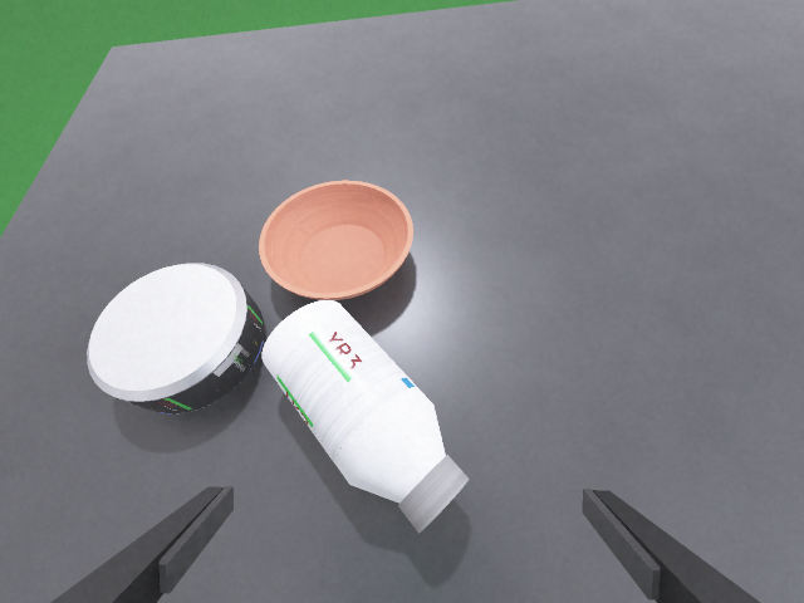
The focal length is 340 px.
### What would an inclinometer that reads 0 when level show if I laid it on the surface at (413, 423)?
About 38°

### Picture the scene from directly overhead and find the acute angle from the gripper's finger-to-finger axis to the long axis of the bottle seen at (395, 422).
About 48°

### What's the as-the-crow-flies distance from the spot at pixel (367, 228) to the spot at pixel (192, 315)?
About 13 centimeters

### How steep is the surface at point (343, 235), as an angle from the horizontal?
About 0°

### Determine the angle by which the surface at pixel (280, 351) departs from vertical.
About 55°

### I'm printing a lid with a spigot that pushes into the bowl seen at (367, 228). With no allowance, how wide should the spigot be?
About 9 centimeters

